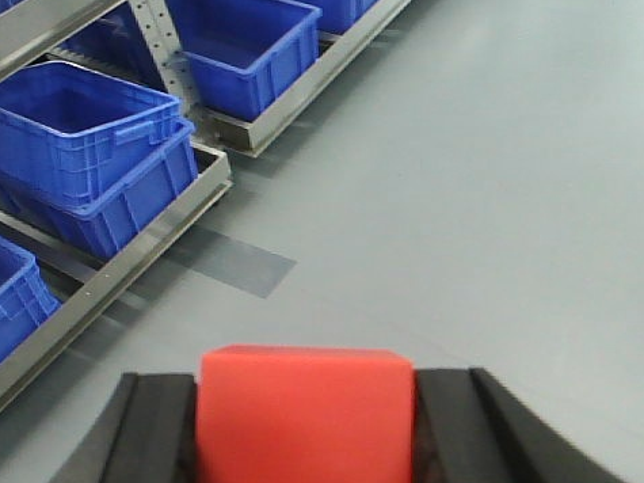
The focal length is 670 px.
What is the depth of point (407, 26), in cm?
237.2
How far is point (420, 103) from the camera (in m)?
1.98
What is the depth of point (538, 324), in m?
1.33
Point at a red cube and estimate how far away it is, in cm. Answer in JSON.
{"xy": [304, 461], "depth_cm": 10.4}
